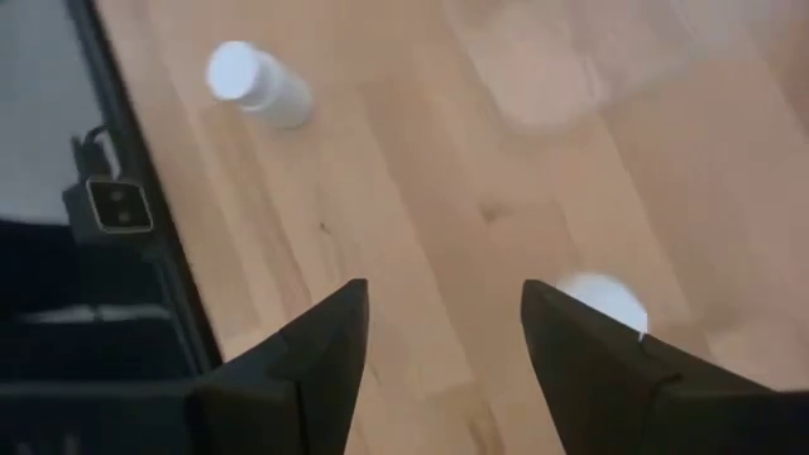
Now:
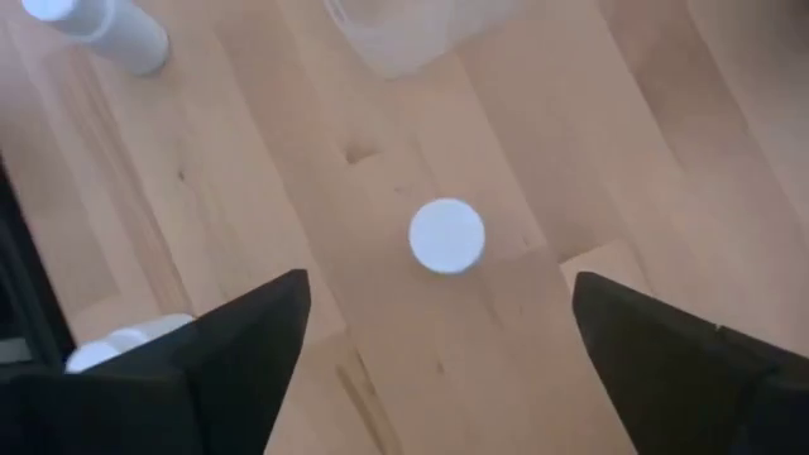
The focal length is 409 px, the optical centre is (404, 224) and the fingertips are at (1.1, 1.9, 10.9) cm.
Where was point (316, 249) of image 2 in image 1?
[449, 305]
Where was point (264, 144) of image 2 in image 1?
[402, 201]
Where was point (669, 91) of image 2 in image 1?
out of view
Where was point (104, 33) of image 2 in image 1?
[270, 103]
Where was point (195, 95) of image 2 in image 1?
[337, 151]
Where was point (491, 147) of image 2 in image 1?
[637, 215]
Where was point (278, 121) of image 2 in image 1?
[417, 179]
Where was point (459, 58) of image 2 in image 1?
[604, 122]
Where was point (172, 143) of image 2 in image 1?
[314, 195]
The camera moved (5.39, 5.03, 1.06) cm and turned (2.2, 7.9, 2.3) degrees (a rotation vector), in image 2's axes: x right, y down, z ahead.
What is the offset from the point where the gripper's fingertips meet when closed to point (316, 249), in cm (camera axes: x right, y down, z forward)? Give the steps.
Match in image 1: (449, 305)
Lens distortion: small
Corrected for the turn = (449, 305) rotated by (-2.2, -7.9, -2.3) degrees = (396, 320)
Shift in x = 396 - 316 = 80 px
Pixels from centre = 396 - 404 = -8 px
Depth = (focal length * move right - pixels from centre * move ahead) / shift = (409 * 5.39 - (-8) * 1.06) / 80 = (2204.51 - (-8.48)) / 80 = 2212.99 / 80 = 27.7 cm
Right of the camera = (x - centre x) * depth / focal length = (316 - 404) * 27.7 / 409 = -6.0 cm
Down from the camera = (y - centre y) * depth / focal length = (249 - 224) * 27.7 / 409 = 1.7 cm
Offset = (right, down, depth) - fingertips = (-6.0, 1.7, 27.7) - (1.1, 1.9, 10.9) = (-7.1, -0.2, 16.8) cm
Between the fingers? no
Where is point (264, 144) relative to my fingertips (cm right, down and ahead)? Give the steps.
Match in image 1: (402, 201)
Lens distortion: small
Corrected for the turn = (402, 201) rotated by (-2.2, -7.9, -2.3) degrees = (345, 218)
Shift in x = 345 - 264 = 81 px
Pixels from centre = 345 - 404 = -59 px
Depth = (focal length * move right - pixels from centre * move ahead) / shift = (409 * 5.39 - (-59) * 1.06) / 81 = (2204.51 - (-62.54)) / 81 = 2267.05 / 81 = 28.0 cm
Right of the camera = (x - centre x) * depth / focal length = (264 - 404) * 28.0 / 409 = -9.6 cm
Down from the camera = (y - centre y) * depth / focal length = (144 - 224) * 28.0 / 409 = -5.5 cm
Offset = (right, down, depth) - fingertips = (-9.6, -5.5, 28.0) - (1.1, 1.9, 10.9) = (-10.7, -7.4, 17.1) cm
Between the fingers? no
